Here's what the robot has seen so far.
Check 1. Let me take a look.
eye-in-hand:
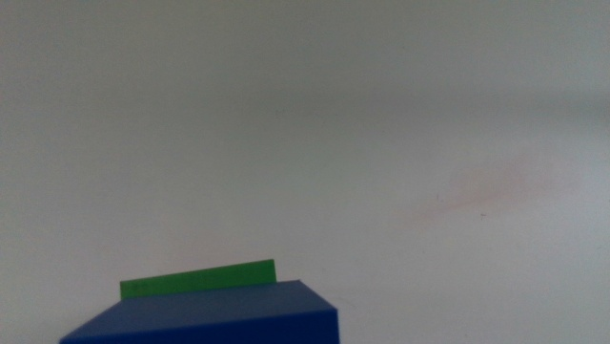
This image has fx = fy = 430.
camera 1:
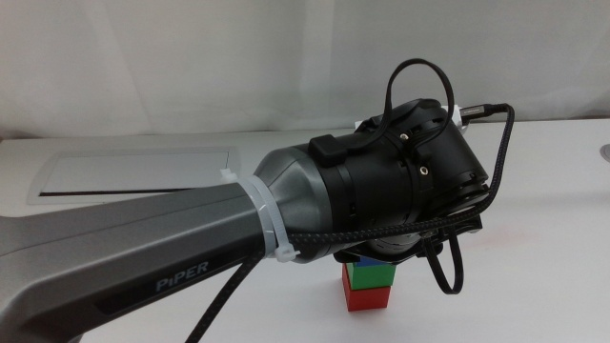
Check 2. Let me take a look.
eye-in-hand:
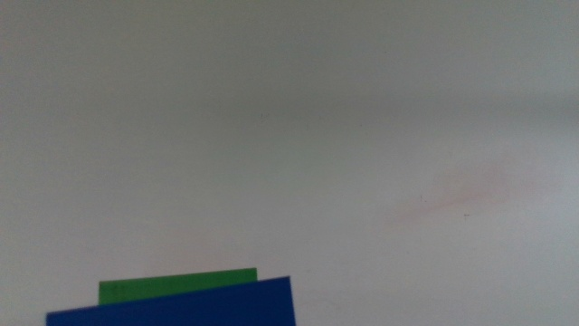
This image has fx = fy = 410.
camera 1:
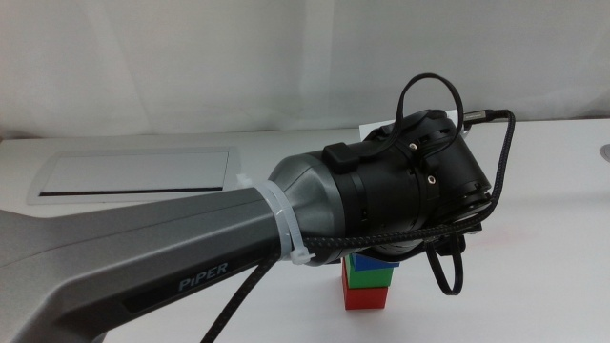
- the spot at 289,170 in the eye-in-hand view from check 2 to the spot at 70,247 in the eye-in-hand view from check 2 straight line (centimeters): 12.8
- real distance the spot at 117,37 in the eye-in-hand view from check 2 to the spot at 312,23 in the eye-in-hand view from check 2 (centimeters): 11.6
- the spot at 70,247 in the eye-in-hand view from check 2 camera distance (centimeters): 22.7
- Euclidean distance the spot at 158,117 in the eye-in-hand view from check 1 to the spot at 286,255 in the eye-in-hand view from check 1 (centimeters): 10.6
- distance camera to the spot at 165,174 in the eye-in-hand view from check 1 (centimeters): 24.1
